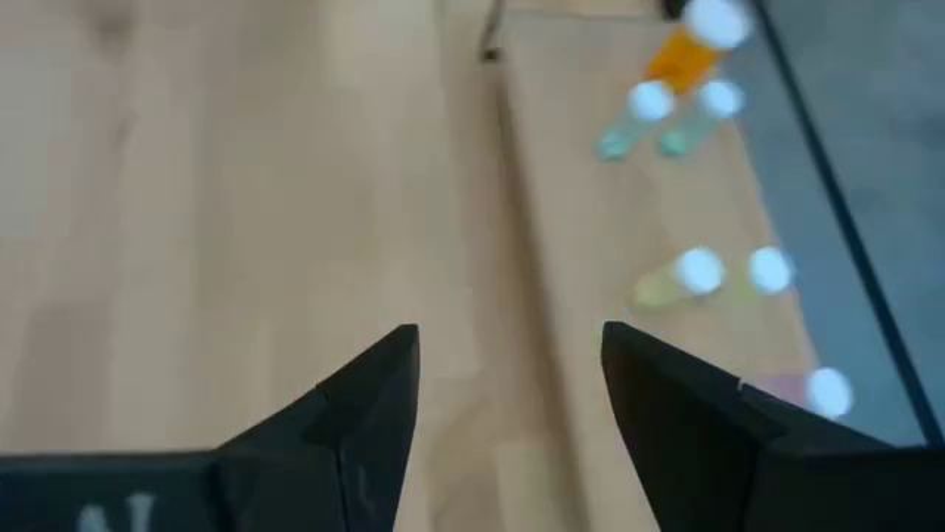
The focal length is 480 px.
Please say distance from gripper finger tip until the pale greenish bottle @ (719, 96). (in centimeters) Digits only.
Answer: 29.3
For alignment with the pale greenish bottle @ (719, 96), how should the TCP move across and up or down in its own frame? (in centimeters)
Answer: right: 15.8, up: 4.6
